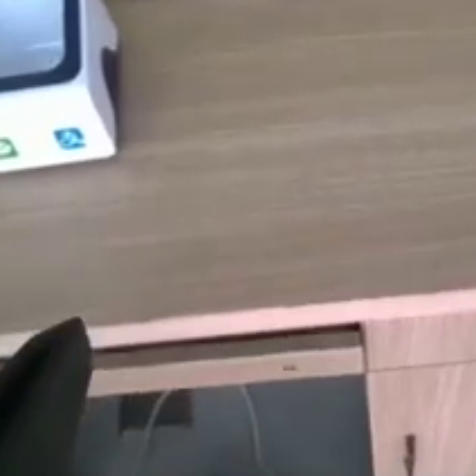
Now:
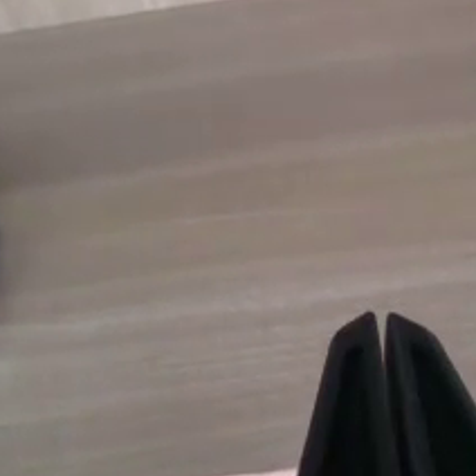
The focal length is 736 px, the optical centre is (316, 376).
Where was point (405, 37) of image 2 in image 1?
out of view
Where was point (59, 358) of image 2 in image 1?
[203, 177]
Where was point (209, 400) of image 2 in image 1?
[365, 222]
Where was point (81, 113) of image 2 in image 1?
out of view
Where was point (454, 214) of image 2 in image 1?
out of view
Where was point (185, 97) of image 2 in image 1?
out of view
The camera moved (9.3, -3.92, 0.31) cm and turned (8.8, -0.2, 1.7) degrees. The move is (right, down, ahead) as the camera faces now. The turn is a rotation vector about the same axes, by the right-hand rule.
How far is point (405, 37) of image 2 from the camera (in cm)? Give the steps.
Match in image 1: out of view, so can't triangulate
Estimated depth ≈ 61.9 cm
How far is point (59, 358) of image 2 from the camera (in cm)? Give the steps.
Match in image 1: (203, 177)
Lens distortion: small
With the camera's turn undone = (203, 177) rotated by (-8.8, 0.2, -1.7) degrees = (205, 298)
Parallax in x = 205 − 59 = 146 px
Pixels from centre = 205 − 316 = -111 px
Depth = (focal length × move right − pixels from centre × move ahead) ÷ parallax = (736 × 9.3 − (-111) × 0.31) ÷ 146 = (6844.8 − (-34.41)) ÷ 146 = 6879.21 ÷ 146 = 47.1 cm
